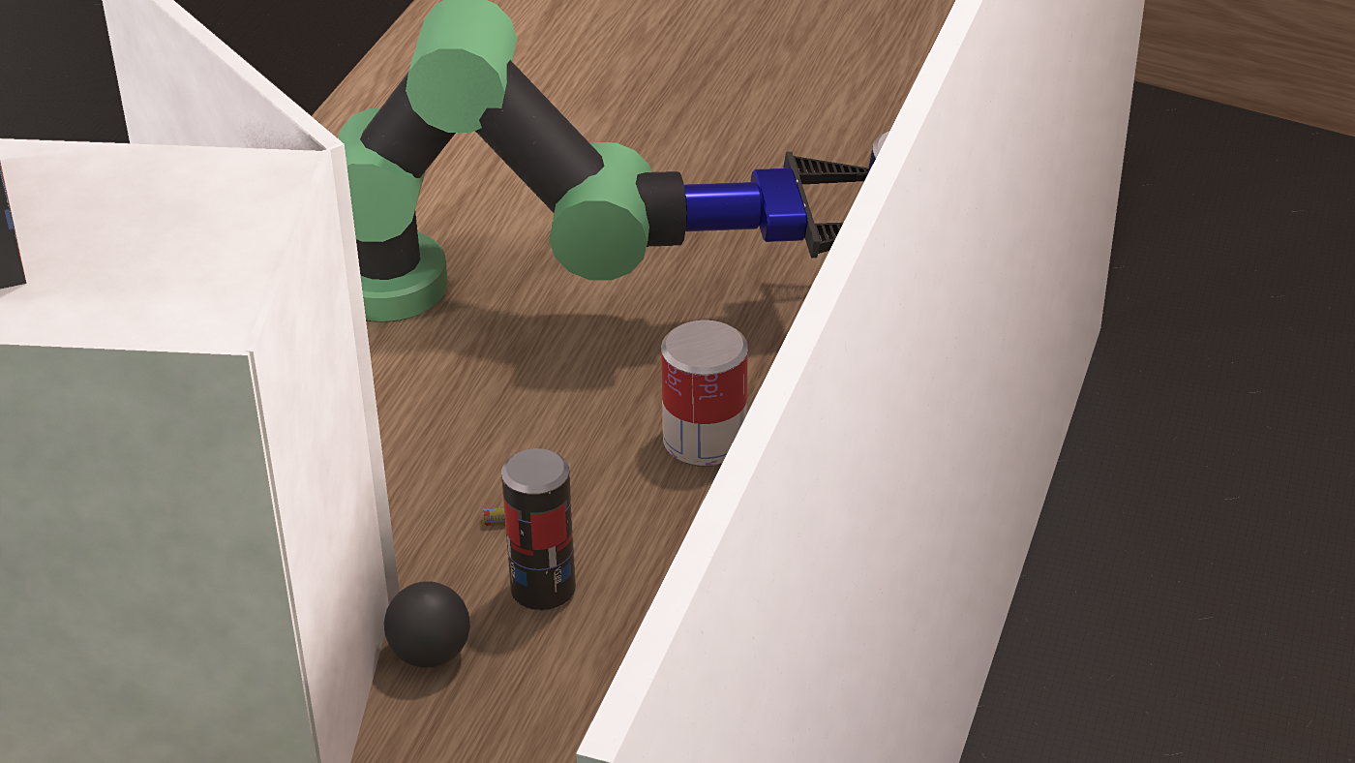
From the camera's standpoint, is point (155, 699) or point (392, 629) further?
point (392, 629)

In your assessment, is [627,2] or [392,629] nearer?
[392,629]

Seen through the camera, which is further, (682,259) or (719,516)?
(682,259)

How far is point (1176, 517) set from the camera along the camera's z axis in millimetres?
3019

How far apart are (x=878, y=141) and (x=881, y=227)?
1.561ft

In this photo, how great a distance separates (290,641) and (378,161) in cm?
63.3

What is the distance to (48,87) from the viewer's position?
3.93 meters

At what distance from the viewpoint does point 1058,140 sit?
2407 mm

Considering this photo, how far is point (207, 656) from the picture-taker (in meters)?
1.52

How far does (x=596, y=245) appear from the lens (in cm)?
196.8

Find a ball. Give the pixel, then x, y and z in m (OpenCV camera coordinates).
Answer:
(427, 625), at (-0.192, 0.187, 1.713)

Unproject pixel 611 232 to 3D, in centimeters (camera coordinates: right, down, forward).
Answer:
(-5.8, -13.1, 195.9)

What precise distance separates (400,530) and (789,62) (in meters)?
0.84

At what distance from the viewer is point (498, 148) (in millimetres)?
1979

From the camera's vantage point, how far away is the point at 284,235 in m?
1.45

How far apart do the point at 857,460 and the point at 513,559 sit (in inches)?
12.12

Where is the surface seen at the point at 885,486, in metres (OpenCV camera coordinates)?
(0.166, 0.084, 1.781)

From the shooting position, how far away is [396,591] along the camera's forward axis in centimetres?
179.7
